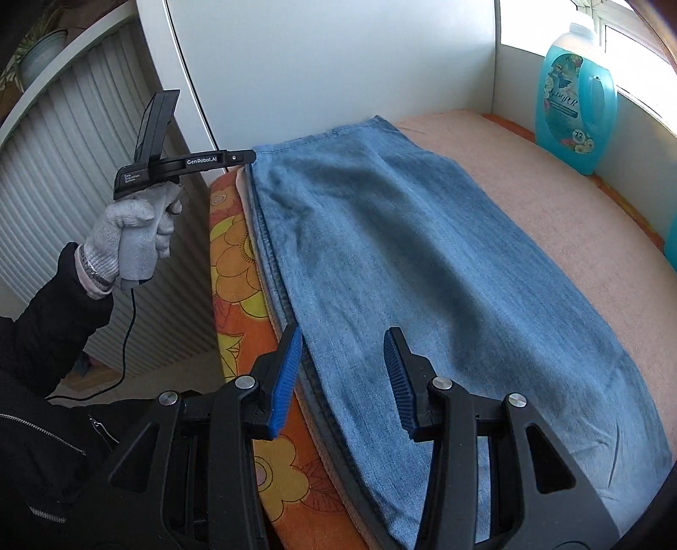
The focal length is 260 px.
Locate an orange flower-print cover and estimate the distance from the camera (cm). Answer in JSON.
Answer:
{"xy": [237, 262], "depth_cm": 24.0}

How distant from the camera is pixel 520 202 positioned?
252 mm

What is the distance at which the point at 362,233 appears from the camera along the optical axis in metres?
0.241

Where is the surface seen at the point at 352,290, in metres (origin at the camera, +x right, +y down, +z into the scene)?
(0.011, 0.017, 0.202)

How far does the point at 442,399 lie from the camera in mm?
65

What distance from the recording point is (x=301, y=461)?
0.128m

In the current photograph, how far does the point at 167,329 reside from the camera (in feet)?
2.325

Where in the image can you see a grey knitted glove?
(104, 236)

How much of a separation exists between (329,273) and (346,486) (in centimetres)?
16.1

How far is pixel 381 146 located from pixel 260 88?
0.716ft

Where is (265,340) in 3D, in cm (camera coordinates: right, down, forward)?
(-5.5, 5.3, 18.4)

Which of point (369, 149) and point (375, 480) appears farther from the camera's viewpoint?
point (369, 149)

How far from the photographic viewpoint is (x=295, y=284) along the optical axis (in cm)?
21.1

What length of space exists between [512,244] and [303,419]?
232mm

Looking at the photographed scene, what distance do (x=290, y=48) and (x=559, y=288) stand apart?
0.463 m

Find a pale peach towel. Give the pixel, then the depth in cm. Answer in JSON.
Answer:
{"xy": [550, 199], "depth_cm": 24.9}

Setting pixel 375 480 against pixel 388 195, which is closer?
pixel 375 480

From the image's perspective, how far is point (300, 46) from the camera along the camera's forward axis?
0.294m

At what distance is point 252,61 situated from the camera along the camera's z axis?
29.2 cm

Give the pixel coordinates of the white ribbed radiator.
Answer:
[64,169]

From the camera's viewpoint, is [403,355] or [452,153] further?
[452,153]
